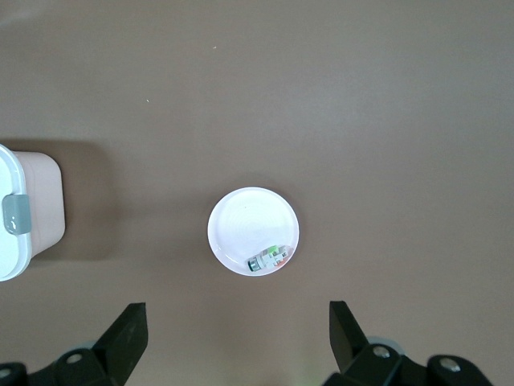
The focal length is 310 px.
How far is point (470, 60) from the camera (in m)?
0.57
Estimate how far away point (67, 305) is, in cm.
68.9
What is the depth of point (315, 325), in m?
0.67
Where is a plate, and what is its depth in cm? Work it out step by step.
Location: (252, 220)
Endpoints: (208, 231), (299, 231)
Size in pixels = 299 - 208 = 91 px
Actual size: about 18.4 cm
Depth = focal length * actual size / size in pixels = 310 * 18.4 / 91 = 62.7 cm
